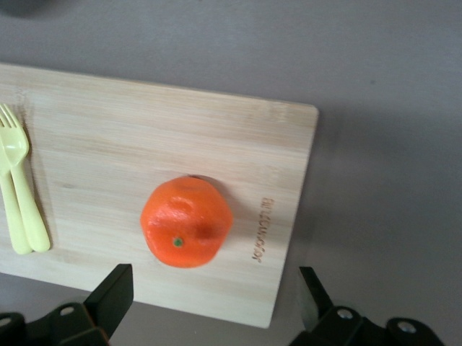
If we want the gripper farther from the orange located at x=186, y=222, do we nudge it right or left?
right
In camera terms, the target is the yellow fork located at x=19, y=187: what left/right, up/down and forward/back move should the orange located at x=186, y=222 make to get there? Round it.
left: 18 centimeters, up: 2 centimeters and forward: 6 centimeters
